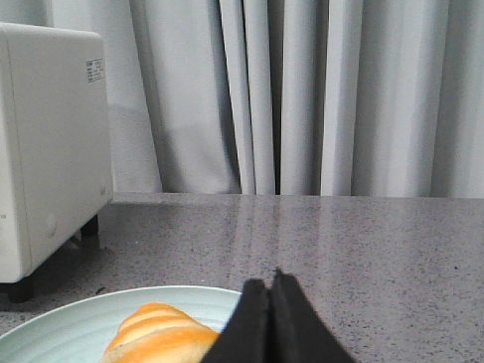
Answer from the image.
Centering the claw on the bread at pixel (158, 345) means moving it 5.6 centimetres to the left and 8.9 centimetres down.
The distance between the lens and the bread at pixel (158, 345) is 24.1 centimetres.
